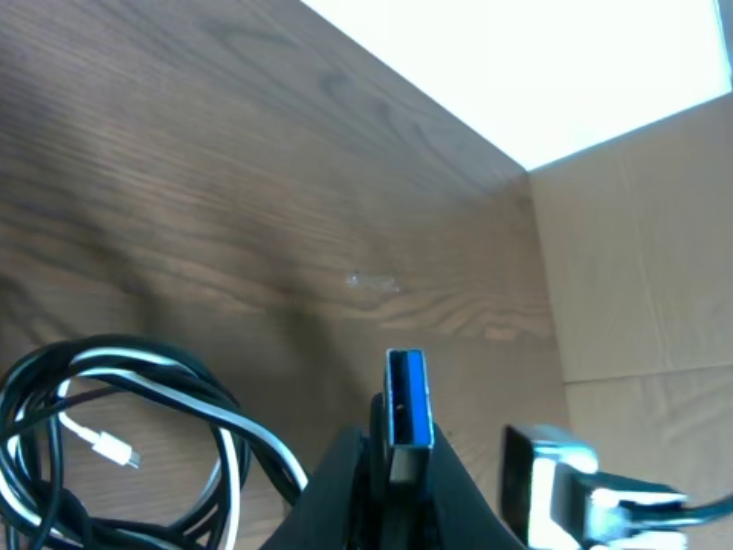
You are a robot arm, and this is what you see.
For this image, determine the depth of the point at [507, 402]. 68.6 centimeters
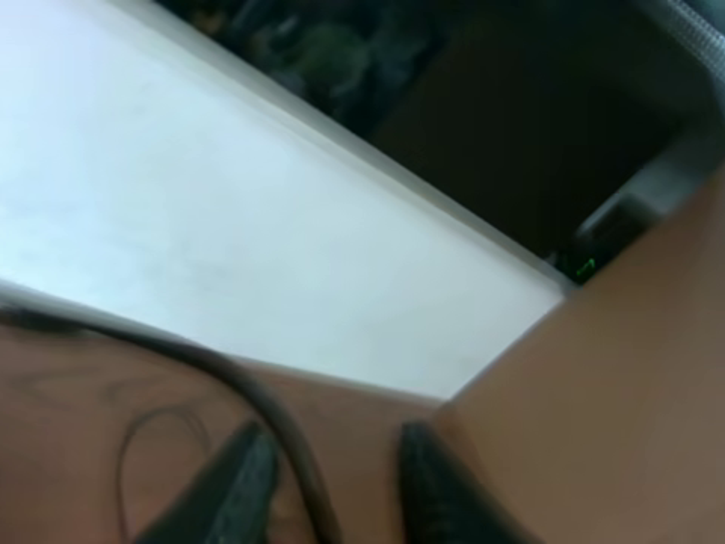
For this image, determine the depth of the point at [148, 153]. 50.1 centimeters
